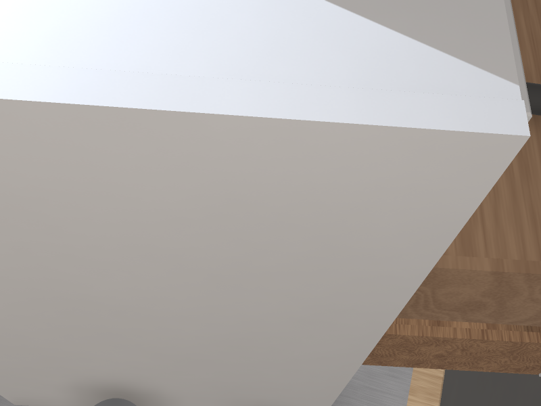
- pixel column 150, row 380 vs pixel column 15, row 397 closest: pixel column 150, row 380
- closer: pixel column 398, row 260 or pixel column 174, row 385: pixel column 398, row 260
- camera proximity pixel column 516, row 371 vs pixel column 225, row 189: pixel column 225, row 189
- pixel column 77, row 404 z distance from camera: 25.4 inches
